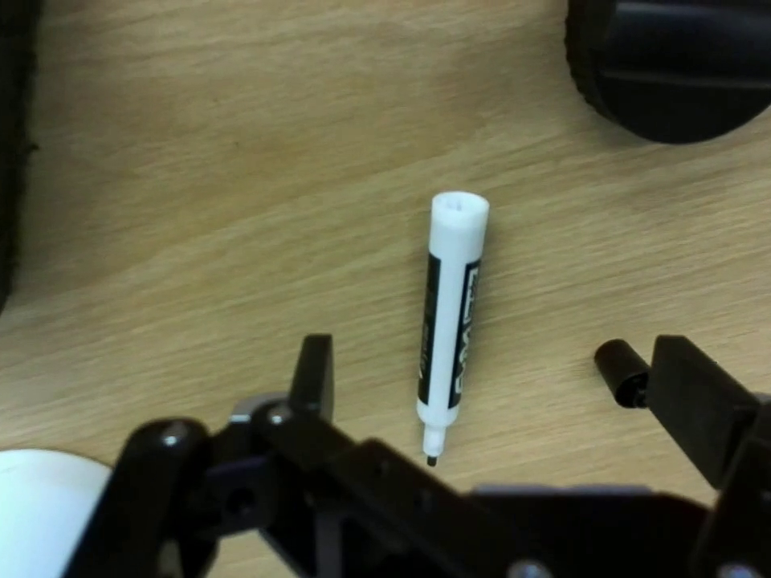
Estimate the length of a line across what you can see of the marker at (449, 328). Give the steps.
True span ≈ 1.6 cm
Opposite edges: (423, 325), (469, 331)
Span in pixels = sqrt((469 - 423)^2 + (331 - 325)^2) = 46 px
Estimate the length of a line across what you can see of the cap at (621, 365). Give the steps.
True span ≈ 2.9 cm
Opposite edges: (607, 341), (645, 407)
Span in pixels = sqrt((645 - 607)^2 + (407 - 341)^2) = 76 px
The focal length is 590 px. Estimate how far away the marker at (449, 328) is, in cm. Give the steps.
Depth = focal length * true span / span in pixels = 590 * 1.6 / 46 = 20.5 cm
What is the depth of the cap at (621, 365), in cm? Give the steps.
Depth = focal length * true span / span in pixels = 590 * 2.9 / 76 = 22.5 cm
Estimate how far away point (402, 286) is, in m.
0.215
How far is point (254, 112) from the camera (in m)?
0.179
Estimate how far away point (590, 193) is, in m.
0.206
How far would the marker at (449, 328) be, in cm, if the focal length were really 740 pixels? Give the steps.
Depth = focal length * true span / span in pixels = 740 * 1.6 / 46 = 25.7 cm
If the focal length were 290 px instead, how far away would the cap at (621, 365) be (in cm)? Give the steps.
Depth = focal length * true span / span in pixels = 290 * 2.9 / 76 = 11.1 cm
